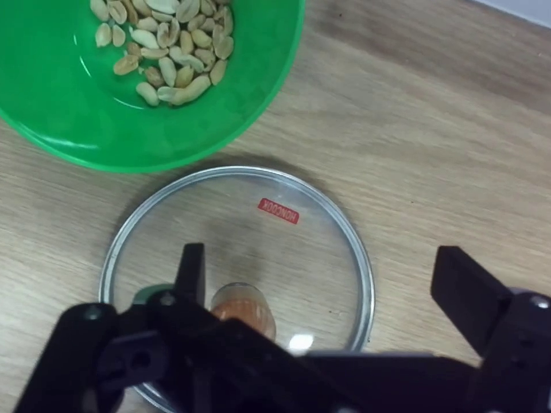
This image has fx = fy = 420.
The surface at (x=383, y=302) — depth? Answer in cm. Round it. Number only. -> 29
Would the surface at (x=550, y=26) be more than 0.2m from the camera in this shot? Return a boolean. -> true
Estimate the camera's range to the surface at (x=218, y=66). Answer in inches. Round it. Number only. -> 9
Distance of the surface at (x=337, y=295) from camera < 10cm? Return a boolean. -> false
